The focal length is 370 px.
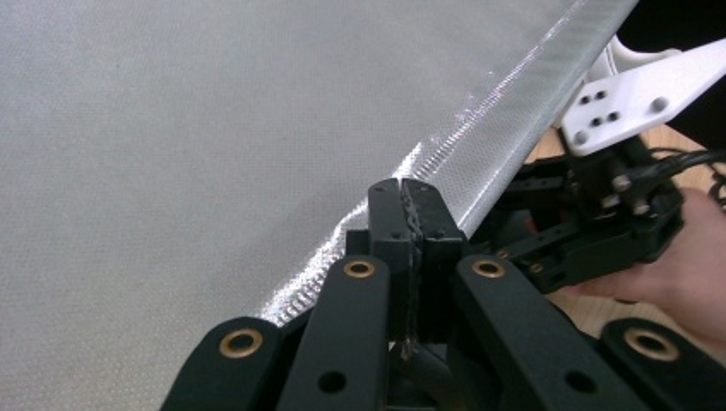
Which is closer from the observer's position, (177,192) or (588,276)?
(177,192)

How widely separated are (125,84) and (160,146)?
0.129 feet

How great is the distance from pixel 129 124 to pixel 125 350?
10.3 centimetres

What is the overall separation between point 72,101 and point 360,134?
130 mm

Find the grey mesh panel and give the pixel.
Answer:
[187, 127]

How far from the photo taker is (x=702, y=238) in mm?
214

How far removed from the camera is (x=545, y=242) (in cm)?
21.4

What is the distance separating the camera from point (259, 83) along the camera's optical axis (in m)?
0.185

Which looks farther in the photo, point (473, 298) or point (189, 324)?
point (189, 324)

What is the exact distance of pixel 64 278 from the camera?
0.135 m

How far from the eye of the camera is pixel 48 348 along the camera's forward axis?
12.5cm

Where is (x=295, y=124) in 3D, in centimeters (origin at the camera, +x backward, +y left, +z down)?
(-17.8, 3.2, -3.9)

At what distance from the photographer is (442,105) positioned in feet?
0.635

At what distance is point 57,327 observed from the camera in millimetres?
128

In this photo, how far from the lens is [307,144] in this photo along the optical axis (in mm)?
174

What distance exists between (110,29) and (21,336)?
14.5cm

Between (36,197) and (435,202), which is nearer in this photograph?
(435,202)

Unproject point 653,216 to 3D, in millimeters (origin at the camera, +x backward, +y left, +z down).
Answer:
(-193, -152, 6)
